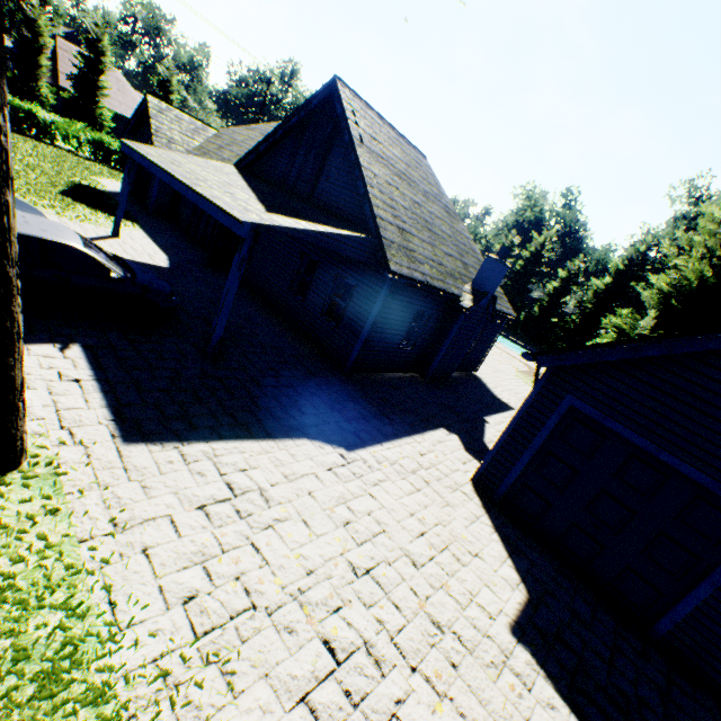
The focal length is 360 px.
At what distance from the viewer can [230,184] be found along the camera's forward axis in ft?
35.2

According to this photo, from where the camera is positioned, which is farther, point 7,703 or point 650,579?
point 650,579

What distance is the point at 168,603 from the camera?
3.77m

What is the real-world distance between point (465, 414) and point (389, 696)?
9735 mm

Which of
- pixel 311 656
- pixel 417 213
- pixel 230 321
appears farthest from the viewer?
pixel 417 213

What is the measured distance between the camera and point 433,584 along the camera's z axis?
548 cm

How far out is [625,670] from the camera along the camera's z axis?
5613mm

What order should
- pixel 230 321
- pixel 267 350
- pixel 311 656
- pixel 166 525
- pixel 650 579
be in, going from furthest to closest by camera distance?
pixel 230 321 → pixel 267 350 → pixel 650 579 → pixel 166 525 → pixel 311 656

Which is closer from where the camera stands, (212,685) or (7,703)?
(7,703)

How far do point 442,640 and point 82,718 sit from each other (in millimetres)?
3864

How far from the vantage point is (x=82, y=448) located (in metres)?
4.94

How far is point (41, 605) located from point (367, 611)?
344cm

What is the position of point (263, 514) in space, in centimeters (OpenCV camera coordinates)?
(-143, 225, 527)

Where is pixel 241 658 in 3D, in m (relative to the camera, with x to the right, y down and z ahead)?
(-1.19, 2.99, 3.62)

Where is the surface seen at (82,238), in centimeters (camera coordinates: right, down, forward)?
(-579, -255, 752)

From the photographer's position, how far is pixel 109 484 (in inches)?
183

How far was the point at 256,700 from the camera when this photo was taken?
3381 millimetres

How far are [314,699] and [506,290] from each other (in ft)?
175

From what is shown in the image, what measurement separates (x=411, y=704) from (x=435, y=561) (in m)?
2.16

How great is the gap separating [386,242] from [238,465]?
7.13 metres

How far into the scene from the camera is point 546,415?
7699mm

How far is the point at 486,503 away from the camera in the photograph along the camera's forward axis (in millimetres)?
8172

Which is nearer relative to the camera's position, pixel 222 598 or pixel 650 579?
pixel 222 598
